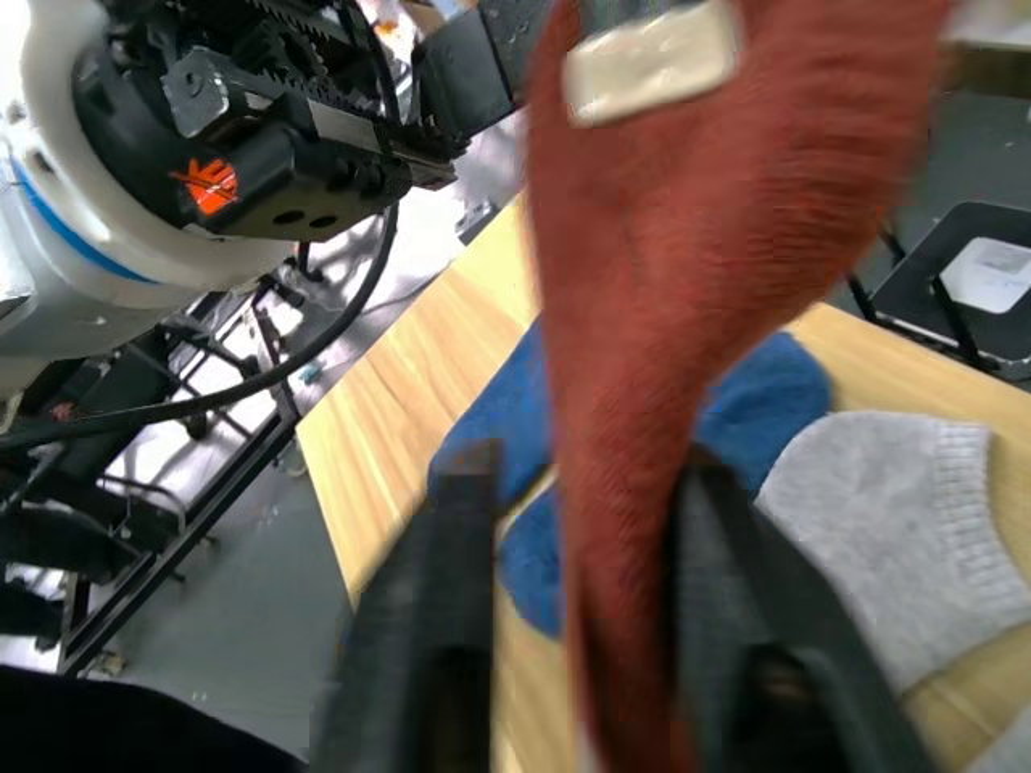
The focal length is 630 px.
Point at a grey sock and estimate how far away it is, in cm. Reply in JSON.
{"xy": [878, 491], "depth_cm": 23.1}
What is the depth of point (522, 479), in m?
0.347
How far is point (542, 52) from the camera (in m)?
0.098
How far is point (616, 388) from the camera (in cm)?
7.3
